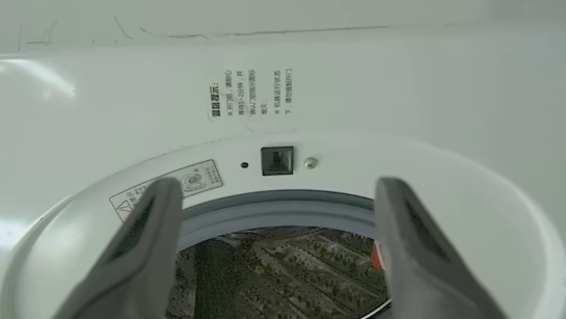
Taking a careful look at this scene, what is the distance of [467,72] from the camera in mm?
296

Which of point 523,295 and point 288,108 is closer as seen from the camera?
point 288,108

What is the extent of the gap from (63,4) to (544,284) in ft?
1.452

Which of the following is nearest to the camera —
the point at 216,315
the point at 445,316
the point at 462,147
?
the point at 445,316

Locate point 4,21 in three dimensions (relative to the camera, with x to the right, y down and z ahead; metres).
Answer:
(-0.158, -0.079, 0.287)

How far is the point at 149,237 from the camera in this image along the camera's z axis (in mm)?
94

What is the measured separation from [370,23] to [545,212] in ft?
0.671

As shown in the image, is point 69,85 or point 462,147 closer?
point 69,85

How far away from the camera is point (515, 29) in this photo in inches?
11.20

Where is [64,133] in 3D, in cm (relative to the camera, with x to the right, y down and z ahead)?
(-12.8, -1.5, 29.8)

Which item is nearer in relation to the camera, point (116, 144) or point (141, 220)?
point (141, 220)

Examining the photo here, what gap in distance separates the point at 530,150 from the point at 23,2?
33.3cm

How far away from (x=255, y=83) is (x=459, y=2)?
0.425 feet

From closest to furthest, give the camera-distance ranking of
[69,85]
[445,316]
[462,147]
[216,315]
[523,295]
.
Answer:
[445,316] → [69,85] → [462,147] → [523,295] → [216,315]

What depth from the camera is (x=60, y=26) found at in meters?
0.282

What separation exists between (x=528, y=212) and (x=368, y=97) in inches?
7.01

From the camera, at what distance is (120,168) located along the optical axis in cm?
31.8

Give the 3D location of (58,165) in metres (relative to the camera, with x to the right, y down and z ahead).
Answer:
(-0.138, 0.004, 0.312)

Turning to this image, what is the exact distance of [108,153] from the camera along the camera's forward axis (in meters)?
0.309

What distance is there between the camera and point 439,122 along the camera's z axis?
31.5 cm

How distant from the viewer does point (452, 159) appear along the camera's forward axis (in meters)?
0.338

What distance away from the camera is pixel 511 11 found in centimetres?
29.2

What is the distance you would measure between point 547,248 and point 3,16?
1.407 ft
